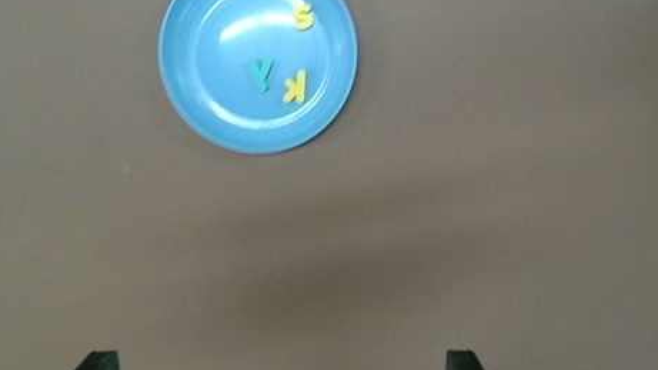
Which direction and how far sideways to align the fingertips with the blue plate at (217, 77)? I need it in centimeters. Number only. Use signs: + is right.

-9.6

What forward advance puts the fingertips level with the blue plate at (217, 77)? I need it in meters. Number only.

0.417

